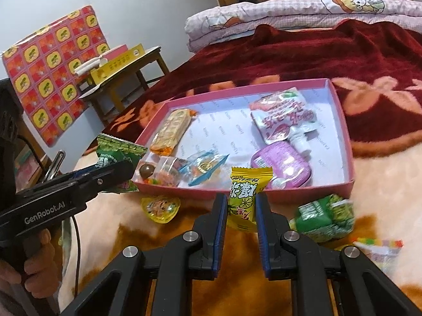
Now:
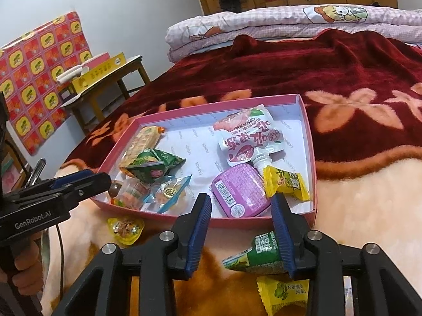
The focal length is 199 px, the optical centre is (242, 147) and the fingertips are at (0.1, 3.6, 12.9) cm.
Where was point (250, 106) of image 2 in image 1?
[283, 88]
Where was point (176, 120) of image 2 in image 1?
[208, 103]
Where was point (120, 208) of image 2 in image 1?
[155, 186]
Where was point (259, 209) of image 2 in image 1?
[299, 182]
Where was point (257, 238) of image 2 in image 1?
[301, 207]
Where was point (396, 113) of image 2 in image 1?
[417, 100]
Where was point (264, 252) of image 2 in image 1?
[311, 218]
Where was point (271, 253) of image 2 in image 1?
[318, 219]
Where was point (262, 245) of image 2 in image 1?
[307, 213]
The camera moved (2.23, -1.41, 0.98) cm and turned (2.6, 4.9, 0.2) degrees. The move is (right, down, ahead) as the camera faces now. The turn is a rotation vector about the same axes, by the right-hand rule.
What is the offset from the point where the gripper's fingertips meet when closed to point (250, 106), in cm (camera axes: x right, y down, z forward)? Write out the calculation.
In image 1: (283, 88)
Lens distortion: too large to triangulate
Depth by eye: about 27.5 cm
Right of the camera: about 1.1 cm
Down from the camera: about -5.9 cm
From the fingertips = (right, down, depth) - fingertips = (1.1, -5.9, 27.5) - (0.1, 3.6, 12.9) = (1.0, -9.5, 14.6) cm
Is that point where the fingertips would close? no
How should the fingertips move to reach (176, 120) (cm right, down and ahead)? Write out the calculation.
In image 1: (208, 103)
Lens distortion: too large to triangulate
Depth by eye: about 31.0 cm
Right of the camera: about -10.9 cm
Down from the camera: about -4.4 cm
From the fingertips = (right, down, depth) - fingertips = (-10.9, -4.4, 31.0) - (0.1, 3.6, 12.9) = (-11.0, -8.0, 18.1) cm
Is that point where the fingertips would close? no
